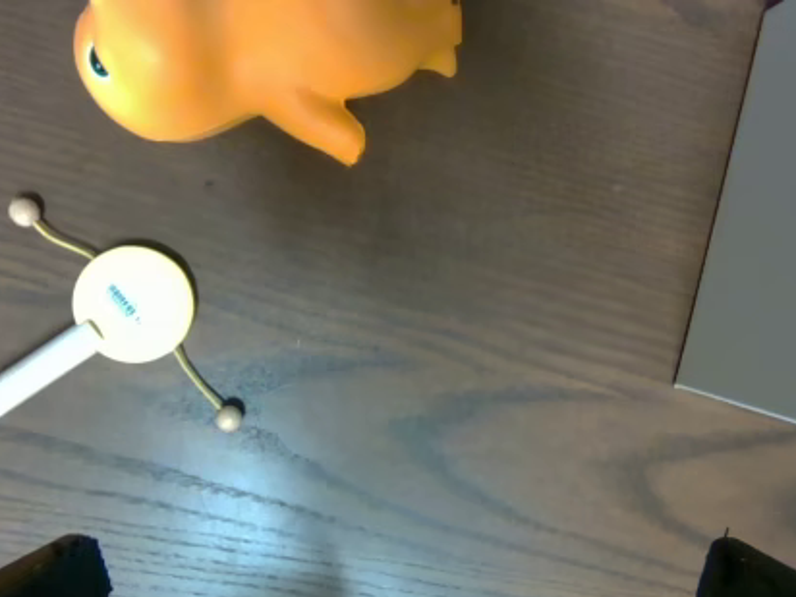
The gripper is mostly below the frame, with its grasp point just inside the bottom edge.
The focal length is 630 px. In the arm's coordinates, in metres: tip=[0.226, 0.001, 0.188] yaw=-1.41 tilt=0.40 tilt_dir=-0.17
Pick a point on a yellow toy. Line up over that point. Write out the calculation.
Yellow toy: pixel (192, 66)
Where the gripper would land: (332, 385)
Offset right in the image ≈ -0.050 m
Offset up in the image ≈ 0.120 m
Image right, in the arm's axes = (cos(yaw), sin(yaw)) = (cos(-1.41), sin(-1.41)) = (0.160, -0.987)
Image up, in the arm's axes = (-sin(yaw), cos(yaw)) = (0.987, 0.160)
Move = offset right · image right + offset up · image up = -0.050 · (0.160, -0.987) + 0.120 · (0.987, 0.160) = (0.110, 0.069) m
New position = tip + move = (0.226, 0.001) + (0.110, 0.069) = (0.336, 0.070) m
Distance to move = √(0.110² + 0.069²) = 0.130 m
Lined up before moving (within 0.02 m)? 0.130 ≥ 0.02, so no
